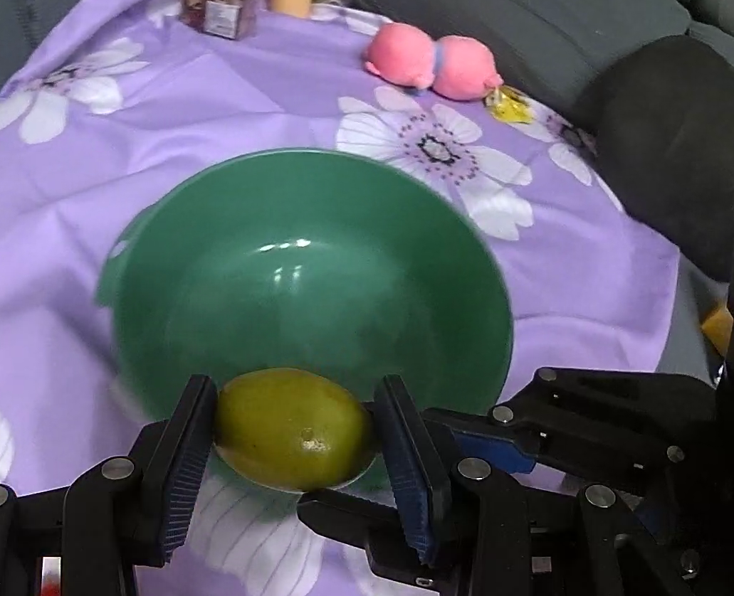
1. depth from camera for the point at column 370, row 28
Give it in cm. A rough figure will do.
61 centimetres
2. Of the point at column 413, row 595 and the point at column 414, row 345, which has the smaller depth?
the point at column 413, row 595
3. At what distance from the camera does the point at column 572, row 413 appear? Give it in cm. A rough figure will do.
13 centimetres
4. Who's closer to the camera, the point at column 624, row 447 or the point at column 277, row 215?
the point at column 624, row 447
